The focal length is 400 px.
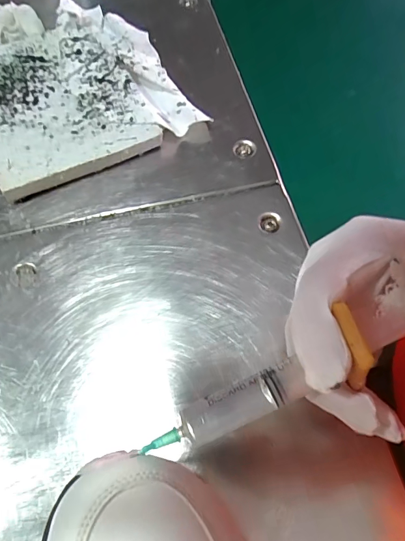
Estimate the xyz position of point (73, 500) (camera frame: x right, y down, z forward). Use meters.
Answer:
(-0.051, 0.090, 0.149)

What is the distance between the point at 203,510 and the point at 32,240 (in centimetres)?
21.9

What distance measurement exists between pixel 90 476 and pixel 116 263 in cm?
15.7

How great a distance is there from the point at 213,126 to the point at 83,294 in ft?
0.575

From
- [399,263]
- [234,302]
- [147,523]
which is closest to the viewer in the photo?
[147,523]

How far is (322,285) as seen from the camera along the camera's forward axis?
0.542ft

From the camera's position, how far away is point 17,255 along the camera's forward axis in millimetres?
285

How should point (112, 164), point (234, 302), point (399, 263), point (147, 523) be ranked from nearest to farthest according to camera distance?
point (147, 523) < point (399, 263) < point (234, 302) < point (112, 164)

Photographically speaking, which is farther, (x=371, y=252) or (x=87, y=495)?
(x=371, y=252)

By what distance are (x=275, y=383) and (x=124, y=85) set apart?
0.916 feet

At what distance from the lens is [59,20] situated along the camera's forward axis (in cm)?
35.9

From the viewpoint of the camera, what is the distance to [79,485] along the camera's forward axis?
0.154m

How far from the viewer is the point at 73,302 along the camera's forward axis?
0.272m

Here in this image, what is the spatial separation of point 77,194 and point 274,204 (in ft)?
0.493

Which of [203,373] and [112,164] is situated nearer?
[203,373]

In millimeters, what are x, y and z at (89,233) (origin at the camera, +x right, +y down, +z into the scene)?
(-83, -27, 295)

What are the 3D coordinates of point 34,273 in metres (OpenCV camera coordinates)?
(-0.119, 0.002, 0.279)

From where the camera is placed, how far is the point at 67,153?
30.5 cm

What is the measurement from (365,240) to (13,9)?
1.280ft

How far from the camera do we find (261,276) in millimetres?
280

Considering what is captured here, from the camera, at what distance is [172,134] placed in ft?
1.083

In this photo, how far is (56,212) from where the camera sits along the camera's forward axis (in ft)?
0.991

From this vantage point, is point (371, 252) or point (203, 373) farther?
point (203, 373)
